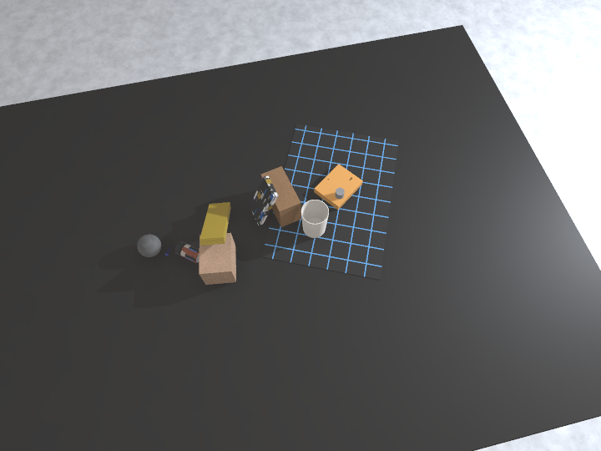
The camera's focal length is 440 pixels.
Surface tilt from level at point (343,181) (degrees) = 0
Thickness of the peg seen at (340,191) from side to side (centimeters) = 2.3
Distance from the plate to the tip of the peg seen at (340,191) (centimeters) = 2.0
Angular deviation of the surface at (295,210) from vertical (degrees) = 0
